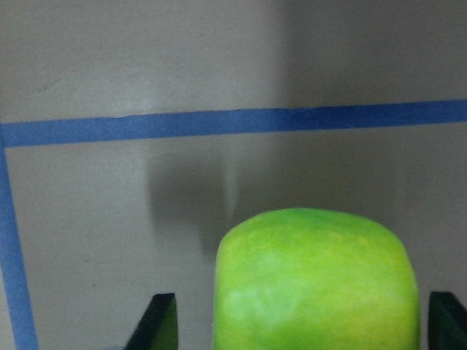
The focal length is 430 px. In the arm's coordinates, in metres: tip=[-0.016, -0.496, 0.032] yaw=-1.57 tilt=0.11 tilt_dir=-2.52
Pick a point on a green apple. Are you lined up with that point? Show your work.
Green apple: at (317, 290)
Where the gripper would land: (293, 256)
Offset right in the picture: about -0.001 m
Offset up in the picture: about 0.021 m (measured in the arm's xy plane; from this camera angle, the point appears below the landing spot)
Picture right, in the arm's axes = (cos(yaw), sin(yaw)) = (cos(-1.57), sin(-1.57)) = (0.001, -1.000)
Picture up, in the arm's axes = (-sin(yaw), cos(yaw)) = (1.000, 0.001)
Move = offset right * picture right + offset up * picture up = -0.001 * (0.001, -1.000) + 0.021 * (1.000, 0.001) = (0.021, 0.001) m
Target = tip + move = (-0.016, -0.496) + (0.021, 0.001) = (0.005, -0.495) m
Distance to move = sqrt(0.021^2 + 0.001^2) = 0.021 m
Lined up (within 0.02 m)? 0.021 >= 0.02, so no
